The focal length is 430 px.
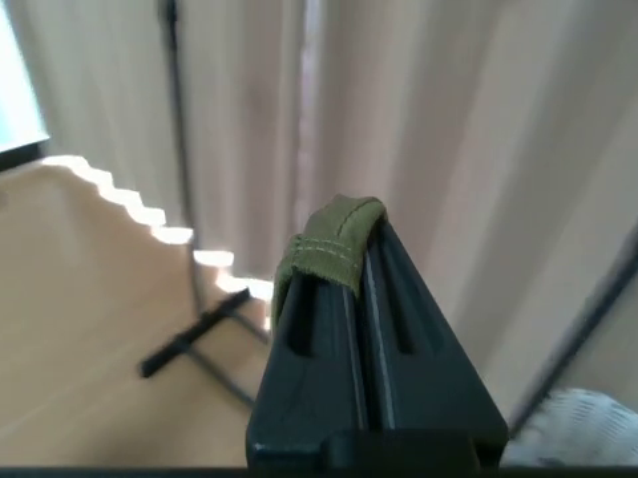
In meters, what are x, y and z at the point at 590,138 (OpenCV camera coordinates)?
(0.345, -0.127, 0.546)

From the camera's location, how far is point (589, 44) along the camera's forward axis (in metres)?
0.504

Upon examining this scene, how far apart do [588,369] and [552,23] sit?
0.537 meters

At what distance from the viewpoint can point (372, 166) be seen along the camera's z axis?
2.537ft

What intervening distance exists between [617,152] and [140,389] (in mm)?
1000

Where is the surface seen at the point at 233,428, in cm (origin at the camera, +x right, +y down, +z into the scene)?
(-18.3, 40.6, 92.0)

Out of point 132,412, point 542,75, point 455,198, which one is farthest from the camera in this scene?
point 132,412

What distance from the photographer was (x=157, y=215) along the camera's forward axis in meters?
1.274

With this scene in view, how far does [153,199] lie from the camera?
1.237 meters

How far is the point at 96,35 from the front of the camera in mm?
998

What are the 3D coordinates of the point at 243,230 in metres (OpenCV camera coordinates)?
(-0.176, -0.020, 1.017)

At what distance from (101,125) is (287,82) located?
2.292 ft

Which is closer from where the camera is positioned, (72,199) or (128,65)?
(128,65)

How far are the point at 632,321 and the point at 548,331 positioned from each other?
12.3 centimetres

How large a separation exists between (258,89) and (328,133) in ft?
0.496

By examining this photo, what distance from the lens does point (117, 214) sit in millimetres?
1412

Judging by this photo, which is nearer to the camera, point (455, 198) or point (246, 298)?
point (455, 198)

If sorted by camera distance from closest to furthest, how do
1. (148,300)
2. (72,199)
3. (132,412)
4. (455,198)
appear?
(455,198)
(132,412)
(148,300)
(72,199)

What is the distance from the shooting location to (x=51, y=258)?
1.266m

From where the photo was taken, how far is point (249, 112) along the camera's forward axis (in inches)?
31.64

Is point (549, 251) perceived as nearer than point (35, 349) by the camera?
Yes

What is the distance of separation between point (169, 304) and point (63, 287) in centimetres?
31.2

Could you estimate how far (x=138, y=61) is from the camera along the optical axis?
0.953 metres
